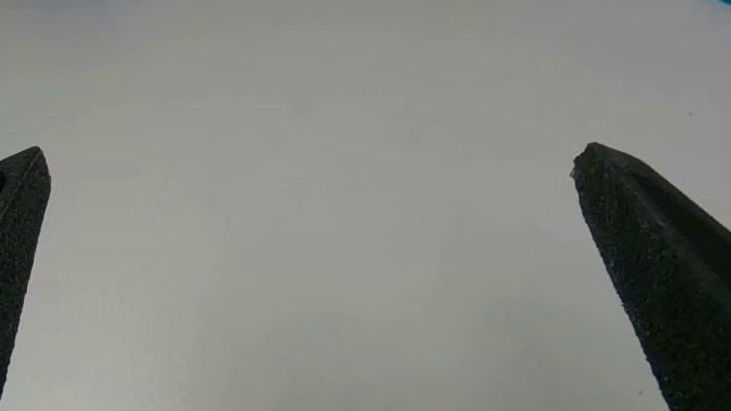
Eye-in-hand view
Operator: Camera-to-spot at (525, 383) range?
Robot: around 25.3 centimeters
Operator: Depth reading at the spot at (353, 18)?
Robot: around 44.8 centimeters
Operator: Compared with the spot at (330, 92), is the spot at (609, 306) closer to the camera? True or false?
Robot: true
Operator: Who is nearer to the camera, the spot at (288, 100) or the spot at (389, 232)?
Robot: the spot at (389, 232)
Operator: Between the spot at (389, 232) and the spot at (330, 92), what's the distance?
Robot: around 11.4 centimeters
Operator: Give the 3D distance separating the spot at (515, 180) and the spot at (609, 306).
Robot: around 7.8 centimeters
